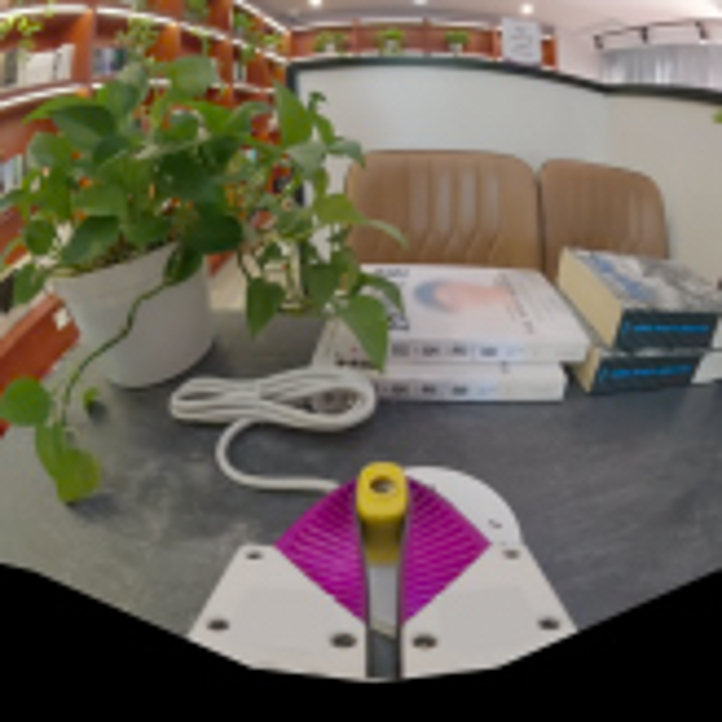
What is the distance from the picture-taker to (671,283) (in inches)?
11.52

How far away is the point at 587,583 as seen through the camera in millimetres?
166

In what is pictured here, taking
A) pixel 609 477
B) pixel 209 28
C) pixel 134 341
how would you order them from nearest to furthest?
pixel 609 477 → pixel 134 341 → pixel 209 28

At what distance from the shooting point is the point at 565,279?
0.36 meters

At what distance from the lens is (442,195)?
71.5 centimetres

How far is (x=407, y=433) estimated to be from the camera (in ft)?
0.93

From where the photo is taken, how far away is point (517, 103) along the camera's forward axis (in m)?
1.01

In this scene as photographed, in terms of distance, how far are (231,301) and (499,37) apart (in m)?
4.21

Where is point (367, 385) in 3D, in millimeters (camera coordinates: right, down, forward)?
(5, 17, 270)

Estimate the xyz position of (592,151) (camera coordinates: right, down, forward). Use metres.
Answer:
(0.837, -0.745, 1.054)

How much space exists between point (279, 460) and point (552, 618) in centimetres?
22.8

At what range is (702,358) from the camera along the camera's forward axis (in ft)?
0.89

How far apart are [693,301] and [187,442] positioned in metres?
0.47

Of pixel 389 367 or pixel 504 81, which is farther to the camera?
pixel 504 81

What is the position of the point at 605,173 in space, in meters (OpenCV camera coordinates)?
(0.606, -0.454, 0.727)

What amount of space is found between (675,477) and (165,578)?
36.4 cm

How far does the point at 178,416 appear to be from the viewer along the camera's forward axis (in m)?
0.29

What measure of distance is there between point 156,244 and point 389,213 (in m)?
0.56

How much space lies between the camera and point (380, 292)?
326 millimetres

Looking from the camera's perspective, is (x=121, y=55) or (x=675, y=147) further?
(x=121, y=55)

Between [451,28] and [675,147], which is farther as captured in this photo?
[451,28]

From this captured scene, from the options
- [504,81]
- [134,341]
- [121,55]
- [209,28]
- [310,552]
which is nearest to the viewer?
[310,552]

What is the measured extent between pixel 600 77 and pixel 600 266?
15.937ft
